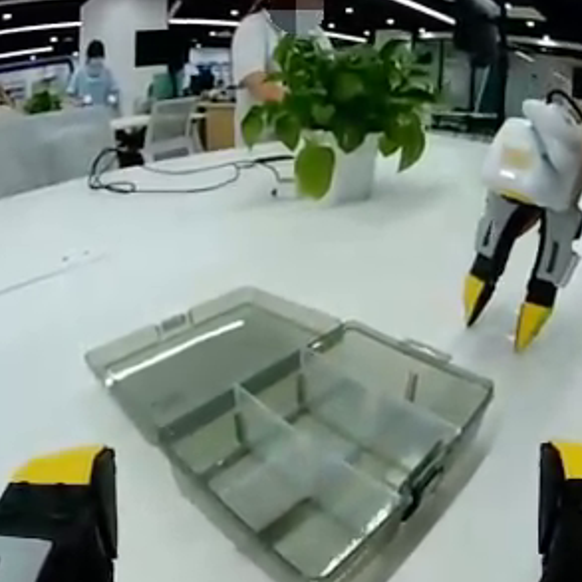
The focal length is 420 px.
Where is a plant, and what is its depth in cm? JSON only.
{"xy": [344, 98], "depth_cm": 64.5}
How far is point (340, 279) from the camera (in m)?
0.469
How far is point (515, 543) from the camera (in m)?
0.174
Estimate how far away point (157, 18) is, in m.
4.546
